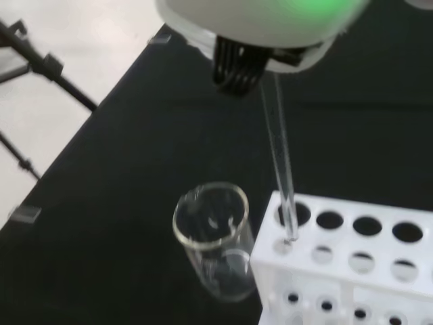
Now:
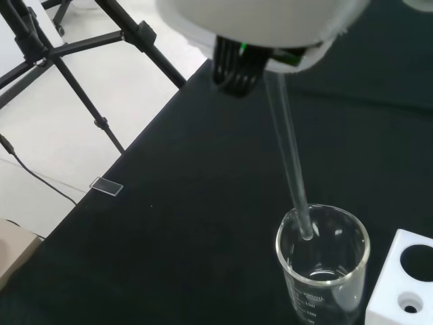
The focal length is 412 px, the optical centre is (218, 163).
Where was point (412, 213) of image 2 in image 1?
[300, 187]
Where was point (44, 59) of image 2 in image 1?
out of view
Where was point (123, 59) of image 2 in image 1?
[48, 102]
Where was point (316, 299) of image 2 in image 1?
[212, 264]
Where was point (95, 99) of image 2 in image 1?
[23, 145]
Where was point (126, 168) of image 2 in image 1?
[43, 191]
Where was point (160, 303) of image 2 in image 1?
[83, 306]
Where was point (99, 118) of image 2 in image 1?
[23, 160]
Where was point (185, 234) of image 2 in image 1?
[104, 240]
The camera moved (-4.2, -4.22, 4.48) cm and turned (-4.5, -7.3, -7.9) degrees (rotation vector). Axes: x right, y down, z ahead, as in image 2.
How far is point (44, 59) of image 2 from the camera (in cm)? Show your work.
Same point in image 1: out of view, so can't triangulate
Depth ≈ 70.2 cm
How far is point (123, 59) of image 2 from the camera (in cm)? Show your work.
Same point in image 1: (48, 102)
Lens distortion: small
Corrected for the turn = (48, 102) rotated by (4.5, 7.3, 7.9) degrees = (116, 53)
Shift in x = 116 - 123 = -7 px, too small to triangulate
Depth ≈ 222.5 cm
